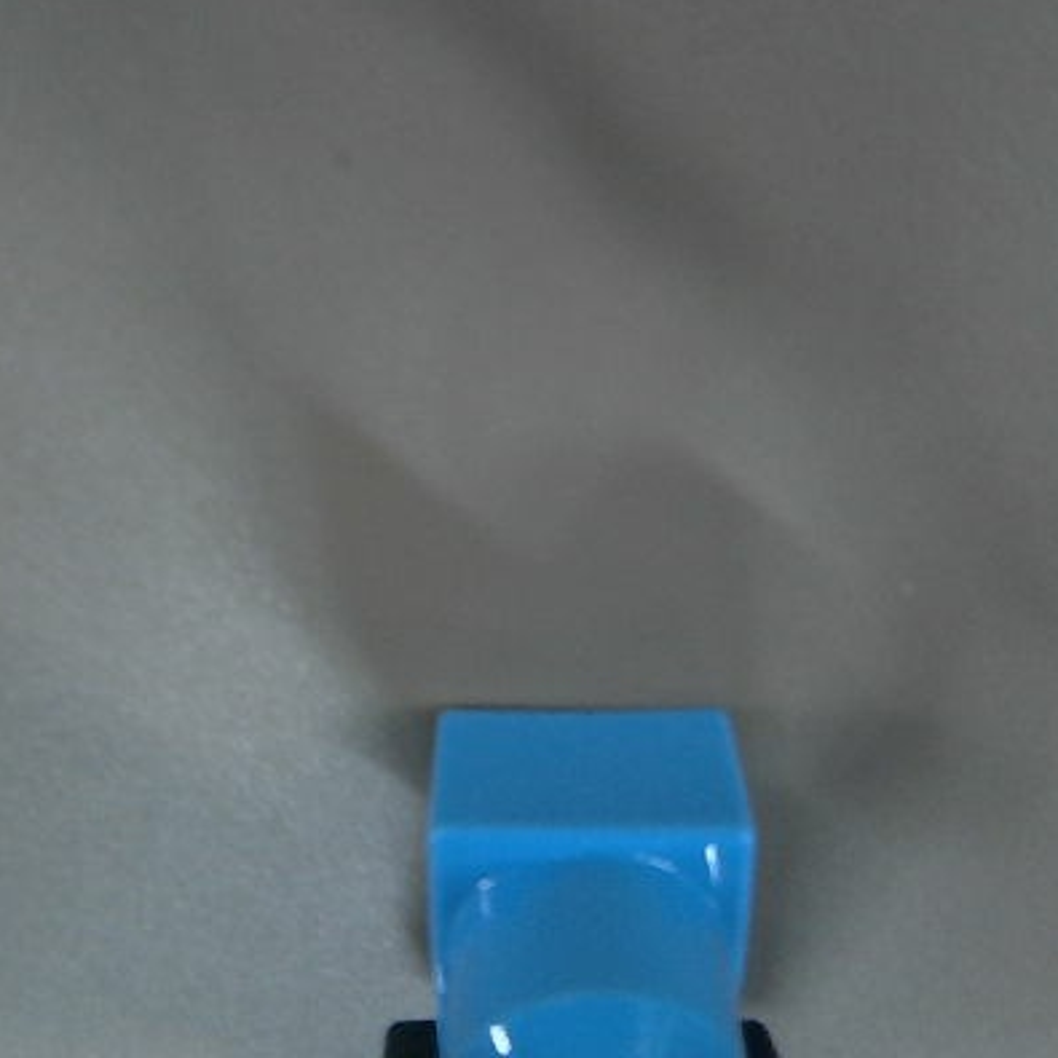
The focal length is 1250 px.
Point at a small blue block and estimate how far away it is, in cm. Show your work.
Pixel: (593, 831)
Edges: (432, 883), (751, 883)
Span in pixels = 751 - 432 = 319 px
Physical span: about 3.8 cm
Distance from the camera = focal length * physical span / span in pixels = 1250 * 3.8 / 319 = 14.9 cm
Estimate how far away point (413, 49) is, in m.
0.132
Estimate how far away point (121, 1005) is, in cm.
19.2
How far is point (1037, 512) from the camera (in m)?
0.152
